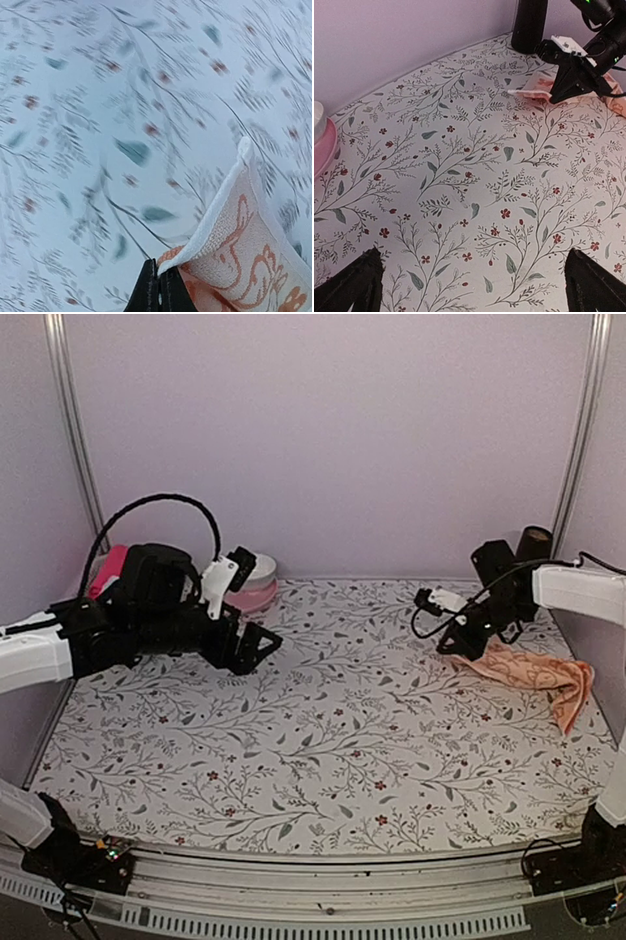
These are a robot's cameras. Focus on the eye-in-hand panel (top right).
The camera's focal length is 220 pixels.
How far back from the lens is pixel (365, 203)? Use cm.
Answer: 34.6 centimetres
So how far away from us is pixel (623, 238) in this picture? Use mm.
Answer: 317 millimetres
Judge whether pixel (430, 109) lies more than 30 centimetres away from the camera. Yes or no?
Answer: Yes
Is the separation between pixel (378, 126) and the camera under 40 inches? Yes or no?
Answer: Yes
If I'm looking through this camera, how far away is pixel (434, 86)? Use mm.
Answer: 520 millimetres
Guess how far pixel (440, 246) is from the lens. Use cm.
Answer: 31.5 centimetres
